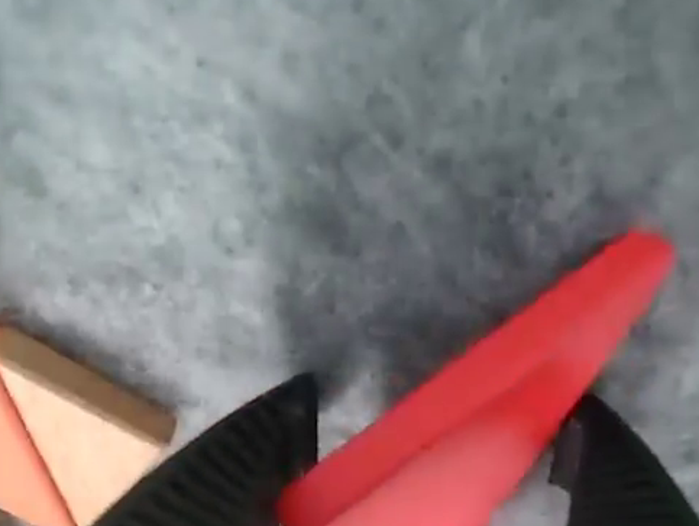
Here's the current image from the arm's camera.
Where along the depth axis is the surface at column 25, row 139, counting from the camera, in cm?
9.7
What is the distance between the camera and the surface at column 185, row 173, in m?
0.099
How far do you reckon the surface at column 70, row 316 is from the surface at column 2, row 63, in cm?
4.3
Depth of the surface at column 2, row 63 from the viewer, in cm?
9.1
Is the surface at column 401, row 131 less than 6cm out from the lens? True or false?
False
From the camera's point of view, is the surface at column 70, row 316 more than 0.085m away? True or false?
True
